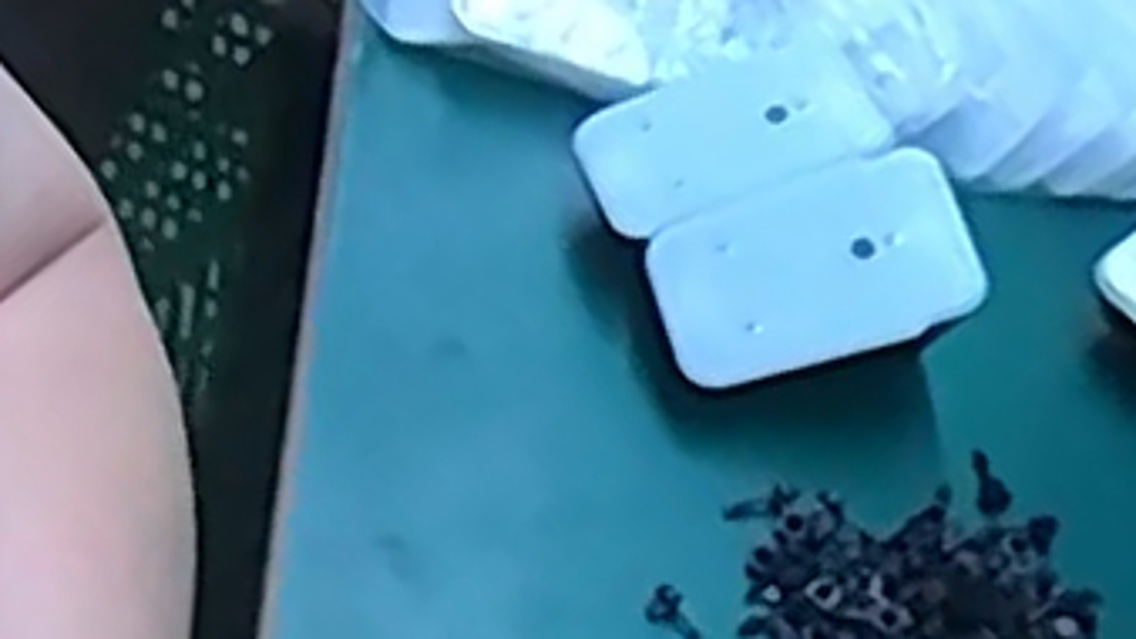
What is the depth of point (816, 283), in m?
0.449
